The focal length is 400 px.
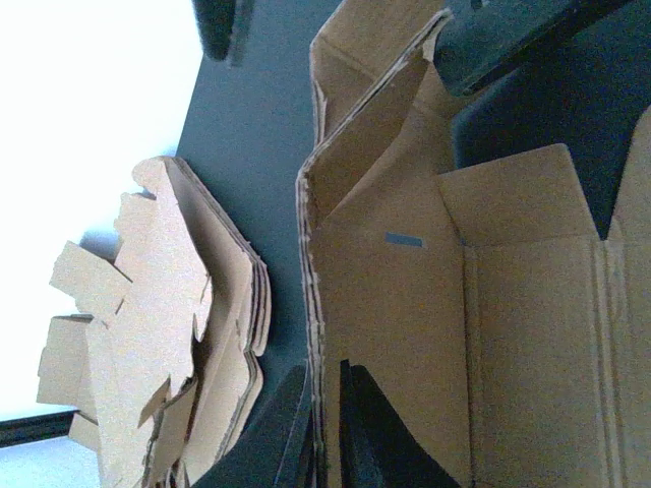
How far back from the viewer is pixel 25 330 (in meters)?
0.585

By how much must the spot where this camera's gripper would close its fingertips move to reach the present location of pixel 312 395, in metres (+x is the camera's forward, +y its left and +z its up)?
(-0.021, 0.003, 0.005)

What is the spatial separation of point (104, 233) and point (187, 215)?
224 millimetres

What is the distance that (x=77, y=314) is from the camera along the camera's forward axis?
611 millimetres

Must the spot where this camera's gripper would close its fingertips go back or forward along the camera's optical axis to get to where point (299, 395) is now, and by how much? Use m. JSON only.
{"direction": "back", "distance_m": 0.021}

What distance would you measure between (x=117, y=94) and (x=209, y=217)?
238 millimetres

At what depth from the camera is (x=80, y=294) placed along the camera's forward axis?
552 millimetres

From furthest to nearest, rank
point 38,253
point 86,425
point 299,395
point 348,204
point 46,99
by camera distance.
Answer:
point 86,425 → point 38,253 → point 46,99 → point 348,204 → point 299,395

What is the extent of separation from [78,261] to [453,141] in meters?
0.525

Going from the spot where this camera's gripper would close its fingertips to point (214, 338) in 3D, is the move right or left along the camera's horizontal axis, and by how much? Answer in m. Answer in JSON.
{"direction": "left", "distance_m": 0.106}

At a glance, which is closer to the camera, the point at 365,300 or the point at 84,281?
the point at 365,300

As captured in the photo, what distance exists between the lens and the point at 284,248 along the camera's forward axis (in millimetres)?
316

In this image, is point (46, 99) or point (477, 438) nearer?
point (477, 438)

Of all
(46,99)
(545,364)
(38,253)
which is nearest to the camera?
(545,364)

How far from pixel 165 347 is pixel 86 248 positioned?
26.2 centimetres

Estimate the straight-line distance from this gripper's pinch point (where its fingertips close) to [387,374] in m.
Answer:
0.048

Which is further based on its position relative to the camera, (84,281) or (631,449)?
(84,281)

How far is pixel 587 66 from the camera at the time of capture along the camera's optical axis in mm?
160

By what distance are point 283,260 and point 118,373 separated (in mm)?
327

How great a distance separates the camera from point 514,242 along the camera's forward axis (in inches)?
6.75

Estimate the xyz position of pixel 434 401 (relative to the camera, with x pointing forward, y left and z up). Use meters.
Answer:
(0.156, -0.043, -0.060)

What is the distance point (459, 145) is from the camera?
20.2 centimetres

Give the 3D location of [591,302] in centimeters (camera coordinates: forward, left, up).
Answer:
(14.9, -10.0, -2.1)

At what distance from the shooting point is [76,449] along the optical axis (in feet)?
2.205

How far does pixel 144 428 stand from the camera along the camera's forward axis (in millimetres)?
411

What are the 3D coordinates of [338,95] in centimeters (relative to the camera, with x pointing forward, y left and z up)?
(12.9, -0.4, 4.9)

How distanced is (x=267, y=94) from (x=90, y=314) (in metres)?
0.472
